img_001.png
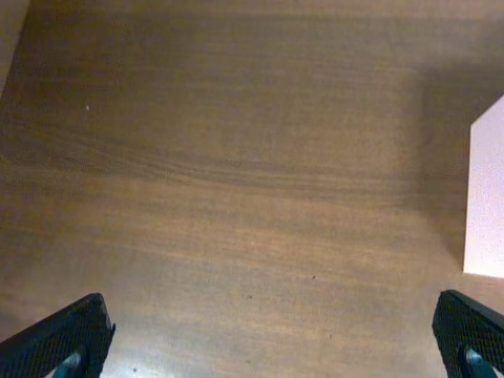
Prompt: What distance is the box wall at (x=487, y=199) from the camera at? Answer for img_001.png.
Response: Roughly 13.5 inches from the viewpoint.

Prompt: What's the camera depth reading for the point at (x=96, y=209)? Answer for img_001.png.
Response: 20.2 inches.

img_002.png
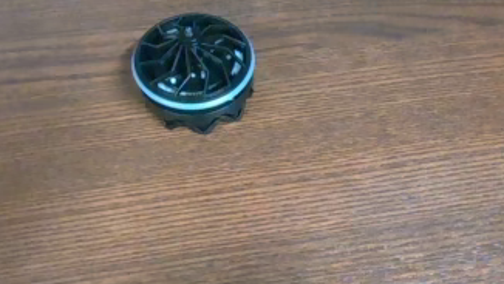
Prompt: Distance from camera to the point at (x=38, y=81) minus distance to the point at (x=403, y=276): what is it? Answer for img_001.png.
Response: Around 7.3 inches, I think.

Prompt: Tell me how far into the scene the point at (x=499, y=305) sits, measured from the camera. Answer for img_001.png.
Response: Close to 14.7 inches.

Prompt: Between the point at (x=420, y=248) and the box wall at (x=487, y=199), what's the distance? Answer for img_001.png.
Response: I get 3.8 inches.

